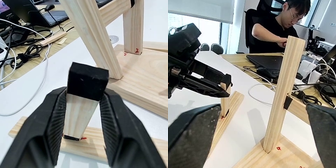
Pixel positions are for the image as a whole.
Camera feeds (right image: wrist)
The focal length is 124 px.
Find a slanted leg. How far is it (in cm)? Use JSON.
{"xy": [282, 91], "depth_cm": 21.3}
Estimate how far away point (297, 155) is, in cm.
26.3
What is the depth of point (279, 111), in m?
0.224
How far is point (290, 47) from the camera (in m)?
0.195
